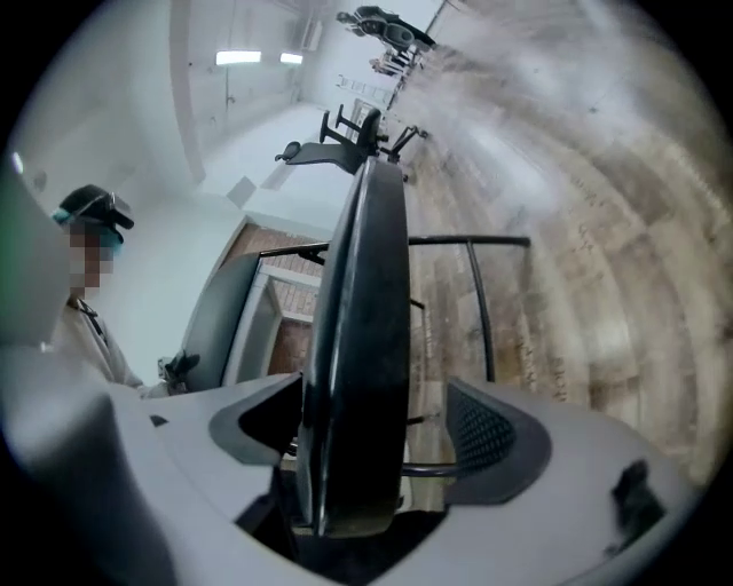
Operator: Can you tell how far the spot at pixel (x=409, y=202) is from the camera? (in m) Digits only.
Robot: 1.124
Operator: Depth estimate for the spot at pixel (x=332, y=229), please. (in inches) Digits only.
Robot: 72.8
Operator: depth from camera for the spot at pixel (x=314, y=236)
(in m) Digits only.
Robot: 1.924
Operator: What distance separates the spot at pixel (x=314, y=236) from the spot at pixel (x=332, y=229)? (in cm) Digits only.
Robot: 24.9
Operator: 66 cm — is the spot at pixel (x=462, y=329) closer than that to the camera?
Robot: yes
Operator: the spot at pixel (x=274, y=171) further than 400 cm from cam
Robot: no
